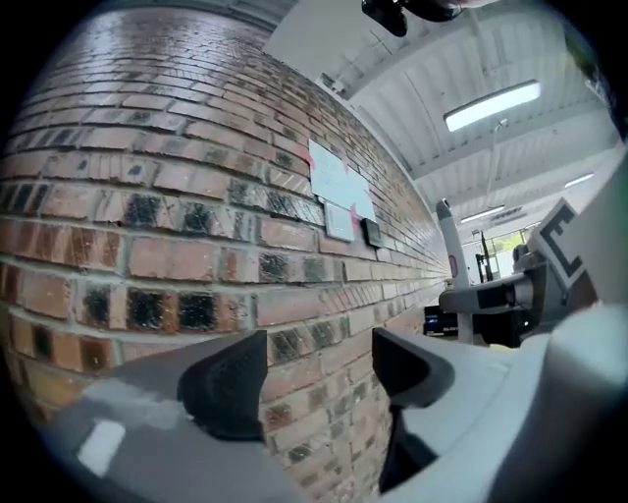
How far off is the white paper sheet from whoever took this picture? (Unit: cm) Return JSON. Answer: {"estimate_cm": 39.9}
